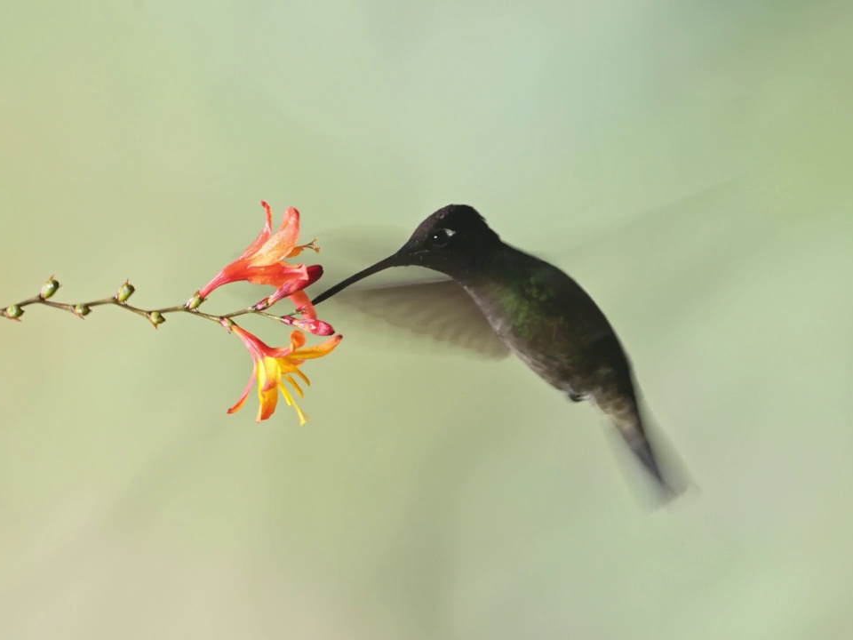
Give me the range from the camera to the hummingbird seen at (524, 320). (in cm) Roughly 23.6 centimetres
Hey, which is nearer the camera, the red flower seen at (274, 264) or point (18, 404)? The red flower seen at (274, 264)
If you measured straight from the hummingbird seen at (524, 320) to the red flower seen at (274, 264) with a ruler, what would you get in cm? Roughly 8.1 centimetres
What depth would a depth sensor at the camera report for point (734, 2) in cm? Roughly 25.5 centimetres
Point (261, 212) is how far from the camera in cm? Roughly 24.6 centimetres
Range to point (833, 520) in cm? Roughly 26.5 centimetres
